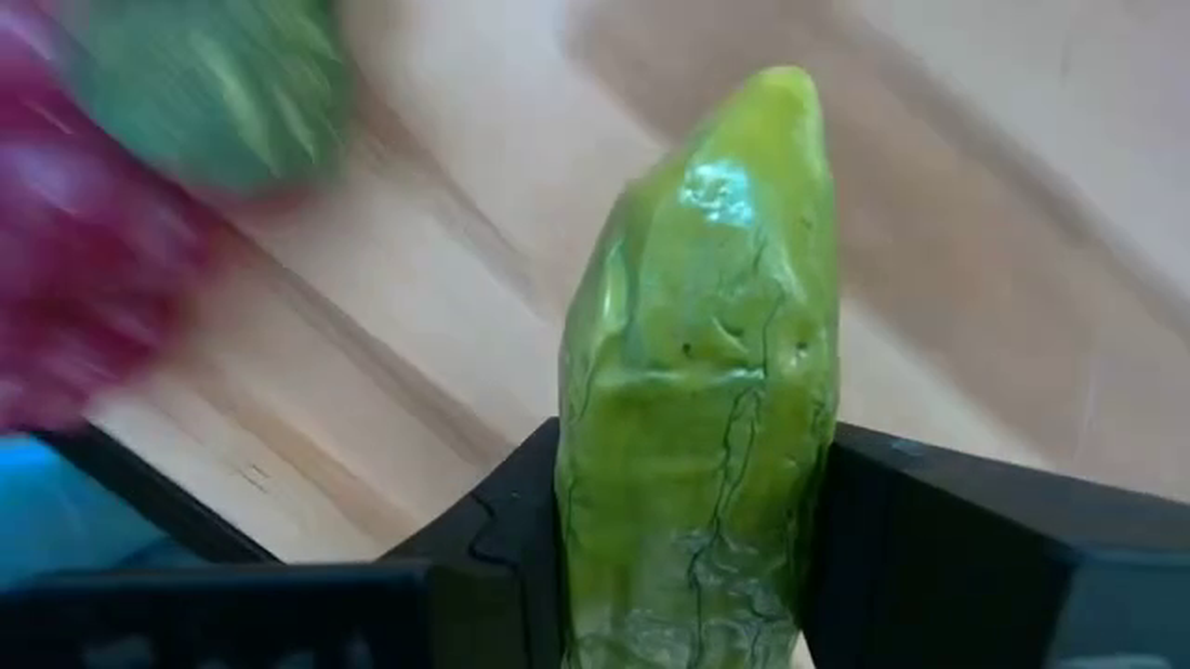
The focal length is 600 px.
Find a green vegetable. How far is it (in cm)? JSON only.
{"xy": [700, 346], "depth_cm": 7.2}
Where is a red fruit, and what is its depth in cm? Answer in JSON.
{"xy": [105, 231], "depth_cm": 11.2}
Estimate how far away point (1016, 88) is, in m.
0.120
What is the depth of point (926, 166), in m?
0.128
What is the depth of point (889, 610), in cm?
6.1
